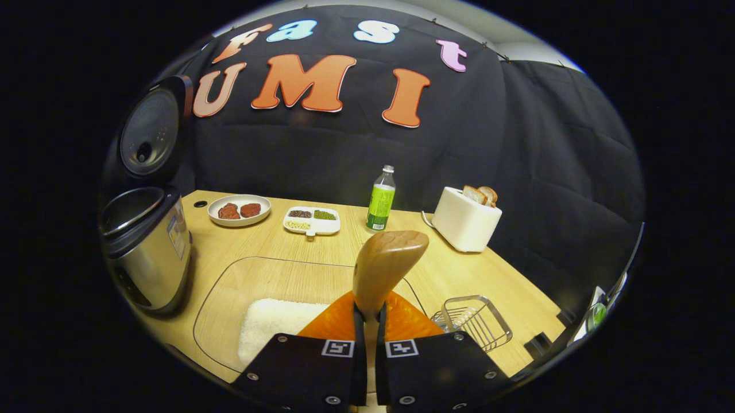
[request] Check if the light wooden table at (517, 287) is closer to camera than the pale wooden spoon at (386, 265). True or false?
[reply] False.
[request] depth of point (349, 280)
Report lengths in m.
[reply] About 0.32m.
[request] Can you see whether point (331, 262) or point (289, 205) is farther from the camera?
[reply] Point (289, 205).
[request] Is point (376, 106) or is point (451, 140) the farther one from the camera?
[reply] Point (451, 140).
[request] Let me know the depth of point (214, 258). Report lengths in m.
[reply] About 0.28m.
